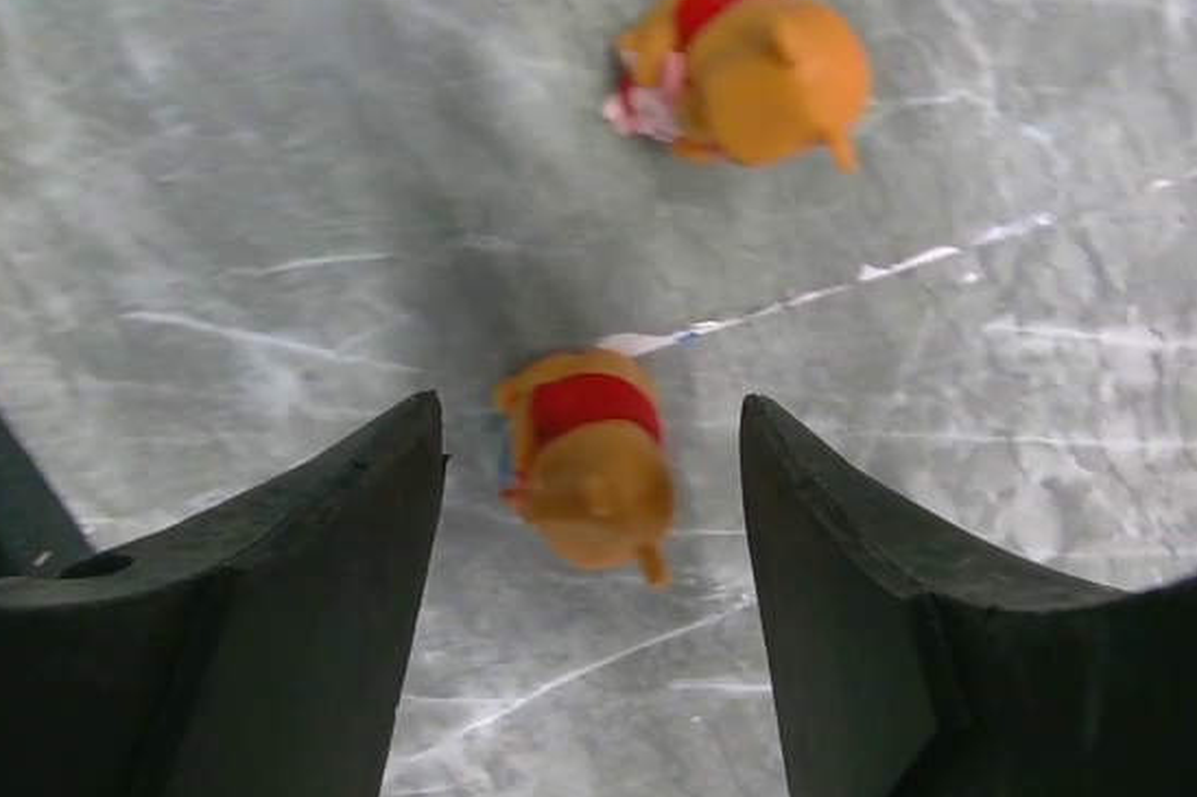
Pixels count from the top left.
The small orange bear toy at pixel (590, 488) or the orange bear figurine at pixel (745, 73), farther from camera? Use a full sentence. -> Between the small orange bear toy at pixel (590, 488) and the orange bear figurine at pixel (745, 73), the greater distance from the camera belongs to the small orange bear toy.
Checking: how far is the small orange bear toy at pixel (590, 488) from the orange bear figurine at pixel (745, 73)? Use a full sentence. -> The distance of the small orange bear toy at pixel (590, 488) from the orange bear figurine at pixel (745, 73) is about 6.8 centimetres.
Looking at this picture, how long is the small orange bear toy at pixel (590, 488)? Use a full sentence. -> At full length, the small orange bear toy at pixel (590, 488) measures close to 4.1 centimetres.
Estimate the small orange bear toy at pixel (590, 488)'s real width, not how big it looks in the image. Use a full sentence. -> The small orange bear toy at pixel (590, 488) has a width of 2.6 centimetres.
